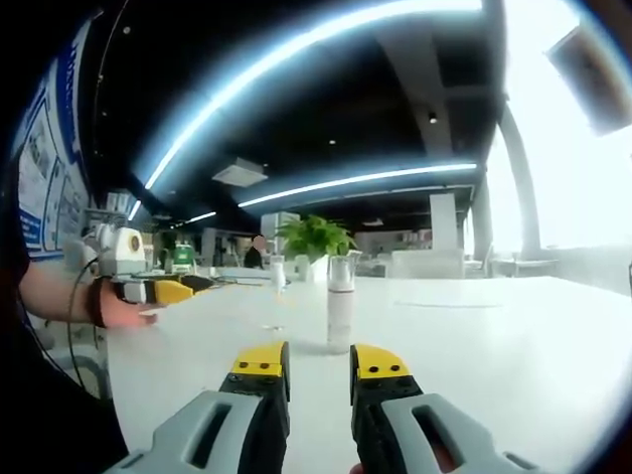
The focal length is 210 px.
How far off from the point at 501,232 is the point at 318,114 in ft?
11.04

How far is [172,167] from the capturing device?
11.351 ft

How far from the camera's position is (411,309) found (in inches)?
17.27

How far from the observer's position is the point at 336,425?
0.10 m

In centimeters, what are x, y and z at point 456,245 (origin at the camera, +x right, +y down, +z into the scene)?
(326.7, 16.7, 421.5)

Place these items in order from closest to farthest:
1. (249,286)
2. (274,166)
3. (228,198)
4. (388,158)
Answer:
(249,286), (388,158), (274,166), (228,198)

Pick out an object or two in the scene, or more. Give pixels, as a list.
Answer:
- clear cover (340, 307)

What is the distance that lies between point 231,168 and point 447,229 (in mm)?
4902

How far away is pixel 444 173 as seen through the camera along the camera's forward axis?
3.70m

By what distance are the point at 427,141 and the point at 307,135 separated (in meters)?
1.85

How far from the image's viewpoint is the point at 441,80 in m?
1.64

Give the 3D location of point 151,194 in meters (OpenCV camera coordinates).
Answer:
(-4.502, -1.183, 4.472)

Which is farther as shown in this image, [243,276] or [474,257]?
[474,257]

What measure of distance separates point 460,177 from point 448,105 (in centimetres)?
224.8

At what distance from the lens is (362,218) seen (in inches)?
212.53

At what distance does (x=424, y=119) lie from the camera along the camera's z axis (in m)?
2.29

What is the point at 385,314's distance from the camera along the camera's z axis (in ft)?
1.36

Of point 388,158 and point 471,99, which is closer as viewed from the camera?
point 471,99
